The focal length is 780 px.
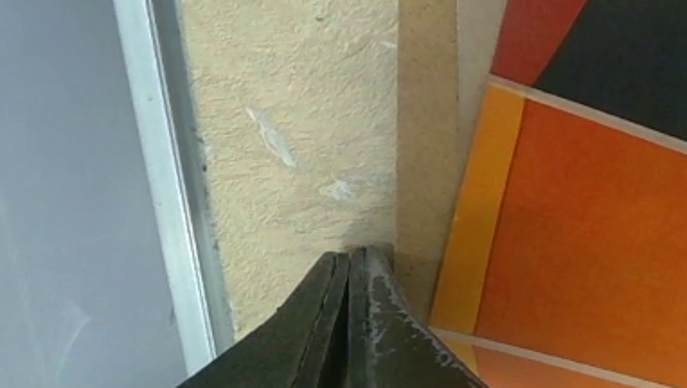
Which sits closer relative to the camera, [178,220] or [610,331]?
[610,331]

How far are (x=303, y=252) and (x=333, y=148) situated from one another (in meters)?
0.024

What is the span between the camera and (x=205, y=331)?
18.9cm

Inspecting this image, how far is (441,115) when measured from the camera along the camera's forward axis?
128 mm

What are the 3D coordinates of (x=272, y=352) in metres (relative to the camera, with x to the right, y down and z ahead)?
(-0.008, 0.019, 0.095)

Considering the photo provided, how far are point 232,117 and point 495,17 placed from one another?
0.056 m

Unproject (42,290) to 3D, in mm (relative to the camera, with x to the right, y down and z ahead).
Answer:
(-70, 22, 188)

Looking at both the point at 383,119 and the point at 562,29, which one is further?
the point at 383,119

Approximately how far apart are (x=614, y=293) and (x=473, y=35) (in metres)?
0.050

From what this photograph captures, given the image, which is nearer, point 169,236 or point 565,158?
point 565,158

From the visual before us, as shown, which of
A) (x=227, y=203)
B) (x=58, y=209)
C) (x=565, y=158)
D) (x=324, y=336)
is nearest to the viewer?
(x=324, y=336)

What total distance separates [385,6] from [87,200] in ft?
0.301

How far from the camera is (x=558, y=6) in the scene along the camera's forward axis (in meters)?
0.111

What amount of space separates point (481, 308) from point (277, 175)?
0.149 feet

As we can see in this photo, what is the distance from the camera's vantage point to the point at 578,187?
0.123 meters

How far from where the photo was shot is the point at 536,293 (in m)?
0.134

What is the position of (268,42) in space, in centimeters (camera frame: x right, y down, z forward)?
(-1.3, -2.7, 13.8)

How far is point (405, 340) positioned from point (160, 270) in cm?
10.7

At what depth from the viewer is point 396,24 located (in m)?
0.127

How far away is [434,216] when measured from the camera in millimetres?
136

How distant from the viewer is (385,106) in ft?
0.441

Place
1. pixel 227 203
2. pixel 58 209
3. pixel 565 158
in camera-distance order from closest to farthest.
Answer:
pixel 565 158, pixel 227 203, pixel 58 209

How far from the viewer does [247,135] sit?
148 mm
